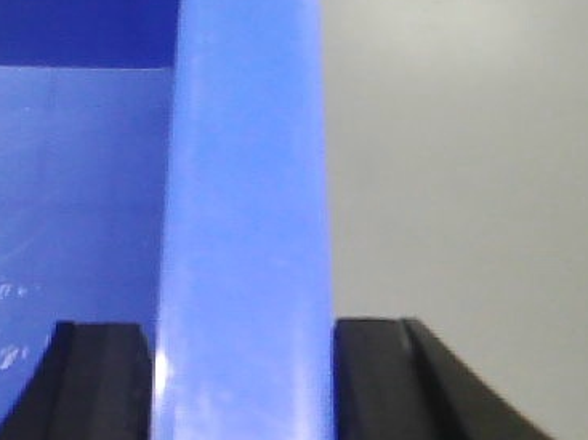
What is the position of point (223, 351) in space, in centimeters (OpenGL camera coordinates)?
(-0.9, -1.6, -9.7)

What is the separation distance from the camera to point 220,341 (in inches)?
3.85

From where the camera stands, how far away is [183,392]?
9.4 cm

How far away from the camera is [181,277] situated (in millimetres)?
100

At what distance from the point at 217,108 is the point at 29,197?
0.202m

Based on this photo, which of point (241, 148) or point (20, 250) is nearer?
point (241, 148)

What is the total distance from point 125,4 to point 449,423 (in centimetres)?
20.5

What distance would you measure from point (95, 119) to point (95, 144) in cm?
1.1

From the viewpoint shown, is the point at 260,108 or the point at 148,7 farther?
the point at 148,7

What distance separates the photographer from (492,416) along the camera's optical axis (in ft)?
0.297

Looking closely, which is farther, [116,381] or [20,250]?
[20,250]

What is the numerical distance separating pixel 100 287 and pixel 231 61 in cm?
17.2

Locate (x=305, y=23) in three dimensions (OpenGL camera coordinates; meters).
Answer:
(0.002, 0.029, -0.113)

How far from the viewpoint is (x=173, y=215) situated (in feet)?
0.348

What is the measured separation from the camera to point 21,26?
0.260 m

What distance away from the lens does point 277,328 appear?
0.100 m

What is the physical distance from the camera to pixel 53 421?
0.086m

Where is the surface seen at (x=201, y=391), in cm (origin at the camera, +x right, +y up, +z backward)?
(-1.1, -2.0, -9.5)

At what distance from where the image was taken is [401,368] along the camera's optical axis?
0.102 m

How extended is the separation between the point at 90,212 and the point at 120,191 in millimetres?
14
